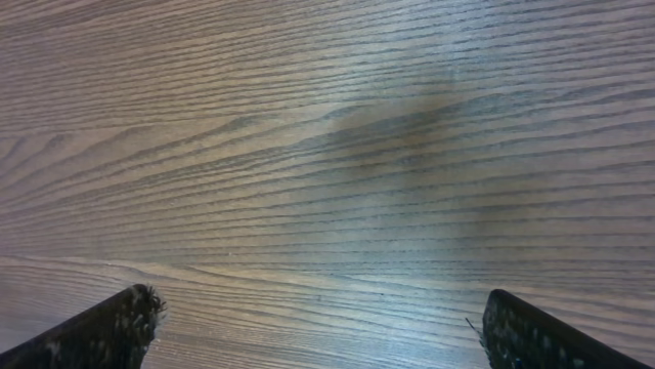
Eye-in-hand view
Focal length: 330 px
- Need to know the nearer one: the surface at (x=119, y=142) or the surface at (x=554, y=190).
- It's the surface at (x=554, y=190).
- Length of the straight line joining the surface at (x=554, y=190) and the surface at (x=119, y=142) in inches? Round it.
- Somewhere around 12 inches.
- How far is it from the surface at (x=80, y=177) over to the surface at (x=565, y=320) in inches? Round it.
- It comes to 15 inches.
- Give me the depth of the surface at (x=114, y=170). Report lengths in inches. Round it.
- The surface at (x=114, y=170) sits about 11 inches away.
